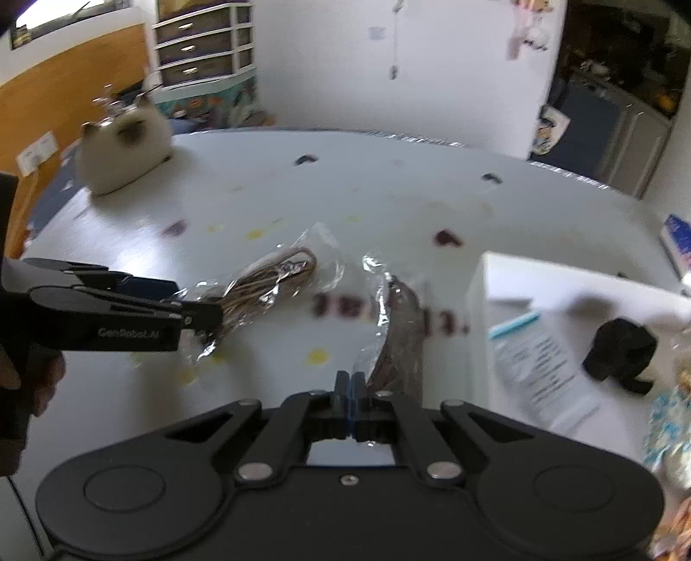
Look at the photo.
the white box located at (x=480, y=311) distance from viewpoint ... 0.20 meters
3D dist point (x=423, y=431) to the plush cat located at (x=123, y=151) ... 0.51 meters
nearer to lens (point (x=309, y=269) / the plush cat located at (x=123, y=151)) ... point (x=309, y=269)
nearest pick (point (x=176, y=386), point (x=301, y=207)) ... point (x=176, y=386)
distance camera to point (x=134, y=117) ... 0.34 meters
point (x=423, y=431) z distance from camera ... 0.07 meters
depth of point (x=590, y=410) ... 0.19 meters
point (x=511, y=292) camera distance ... 0.24 meters
